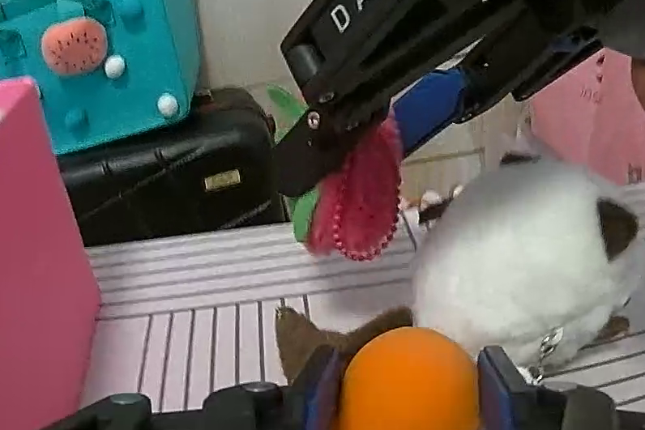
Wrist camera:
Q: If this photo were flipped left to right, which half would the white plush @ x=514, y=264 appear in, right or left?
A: left
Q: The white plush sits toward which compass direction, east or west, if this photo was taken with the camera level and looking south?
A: west
